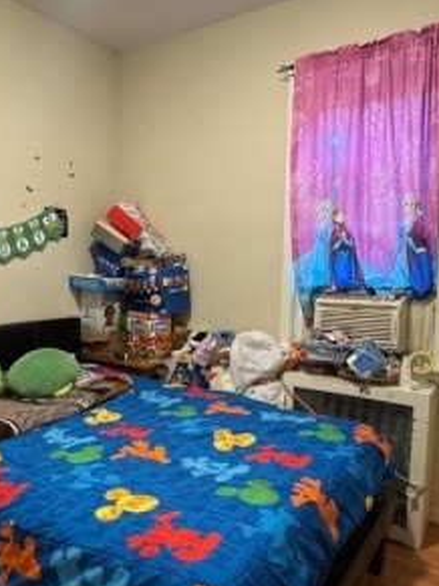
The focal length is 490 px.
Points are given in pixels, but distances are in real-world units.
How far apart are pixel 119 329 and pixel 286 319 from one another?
1.13 metres

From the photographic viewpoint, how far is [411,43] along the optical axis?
2.52 metres

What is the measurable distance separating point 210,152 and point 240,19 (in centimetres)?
77

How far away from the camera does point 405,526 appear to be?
2318 mm

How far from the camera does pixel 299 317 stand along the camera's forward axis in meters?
2.87

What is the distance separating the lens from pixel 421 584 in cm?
204

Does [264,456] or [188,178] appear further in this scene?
[188,178]

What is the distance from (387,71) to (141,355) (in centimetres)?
205

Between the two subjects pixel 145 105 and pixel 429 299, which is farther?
pixel 145 105

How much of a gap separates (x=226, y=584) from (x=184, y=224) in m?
2.48

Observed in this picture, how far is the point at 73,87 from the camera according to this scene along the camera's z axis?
10.4ft

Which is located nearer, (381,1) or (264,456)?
(264,456)

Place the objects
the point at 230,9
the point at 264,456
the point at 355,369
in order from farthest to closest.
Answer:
the point at 230,9 → the point at 355,369 → the point at 264,456

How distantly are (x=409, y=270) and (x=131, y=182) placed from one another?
194 centimetres

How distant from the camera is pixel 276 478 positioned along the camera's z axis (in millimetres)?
1566

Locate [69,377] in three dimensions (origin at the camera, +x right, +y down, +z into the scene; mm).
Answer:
(-761, 429, 2387)

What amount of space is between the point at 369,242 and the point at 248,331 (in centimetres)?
86

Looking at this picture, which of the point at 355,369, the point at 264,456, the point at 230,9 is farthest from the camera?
the point at 230,9

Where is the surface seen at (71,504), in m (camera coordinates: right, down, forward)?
(-0.43, 0.61, 1.35)

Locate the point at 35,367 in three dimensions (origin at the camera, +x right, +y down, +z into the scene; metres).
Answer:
(-0.91, 0.37, 2.33)

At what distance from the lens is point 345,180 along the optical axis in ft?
8.85

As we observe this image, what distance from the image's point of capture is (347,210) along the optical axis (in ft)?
8.86

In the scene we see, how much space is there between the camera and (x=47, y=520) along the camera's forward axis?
1278mm
